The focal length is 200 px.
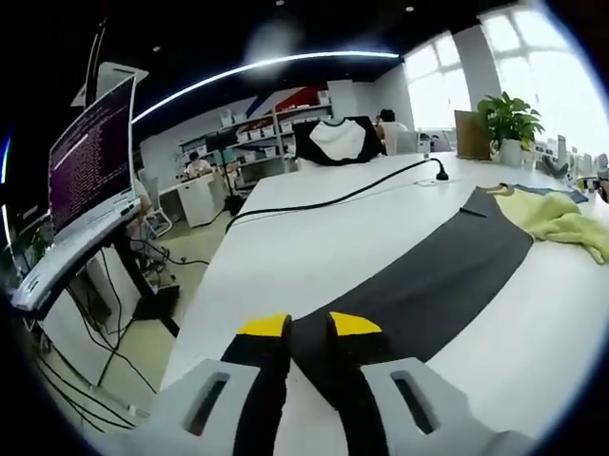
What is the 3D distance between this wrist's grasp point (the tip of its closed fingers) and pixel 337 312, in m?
0.042

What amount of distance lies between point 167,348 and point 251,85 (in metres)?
5.206

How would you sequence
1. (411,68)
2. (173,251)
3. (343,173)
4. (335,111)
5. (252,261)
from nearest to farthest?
1. (252,261)
2. (343,173)
3. (173,251)
4. (411,68)
5. (335,111)

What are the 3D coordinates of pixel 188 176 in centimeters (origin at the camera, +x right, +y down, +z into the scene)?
(-255.6, -102.2, 351.5)

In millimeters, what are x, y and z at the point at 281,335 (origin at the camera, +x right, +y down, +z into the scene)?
(-15, 53, 85)

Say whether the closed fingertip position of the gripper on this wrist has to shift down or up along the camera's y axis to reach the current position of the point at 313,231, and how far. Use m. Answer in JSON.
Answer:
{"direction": "up", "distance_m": 0.041}

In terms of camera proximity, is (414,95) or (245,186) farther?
(245,186)

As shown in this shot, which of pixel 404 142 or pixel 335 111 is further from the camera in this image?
pixel 335 111

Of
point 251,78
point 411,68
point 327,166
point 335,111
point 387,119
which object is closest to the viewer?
point 327,166

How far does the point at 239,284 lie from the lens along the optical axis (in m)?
0.209

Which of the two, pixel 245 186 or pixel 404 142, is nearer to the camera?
pixel 404 142

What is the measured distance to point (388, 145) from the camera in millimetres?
2461

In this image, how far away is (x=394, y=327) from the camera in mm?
125

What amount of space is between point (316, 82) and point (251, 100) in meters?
1.762

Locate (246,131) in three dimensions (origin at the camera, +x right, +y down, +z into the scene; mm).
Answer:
(-1645, -2384, 4505)

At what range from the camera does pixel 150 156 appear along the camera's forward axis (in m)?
4.356

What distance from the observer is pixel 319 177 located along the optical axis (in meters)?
0.703

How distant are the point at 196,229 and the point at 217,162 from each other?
1.315 m

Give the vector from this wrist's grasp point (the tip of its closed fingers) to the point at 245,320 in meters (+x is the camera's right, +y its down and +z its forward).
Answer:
(-0.057, 0.035, 0.033)

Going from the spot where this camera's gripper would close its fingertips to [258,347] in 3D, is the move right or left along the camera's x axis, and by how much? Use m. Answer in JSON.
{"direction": "left", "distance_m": 0.021}

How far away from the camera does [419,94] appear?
2.940 m

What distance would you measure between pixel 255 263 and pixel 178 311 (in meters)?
1.405

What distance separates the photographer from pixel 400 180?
500 mm

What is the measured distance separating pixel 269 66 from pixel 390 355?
4.713 m

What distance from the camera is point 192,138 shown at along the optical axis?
175.23 inches

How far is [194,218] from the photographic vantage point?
2859mm

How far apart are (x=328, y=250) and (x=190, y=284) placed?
1685 mm
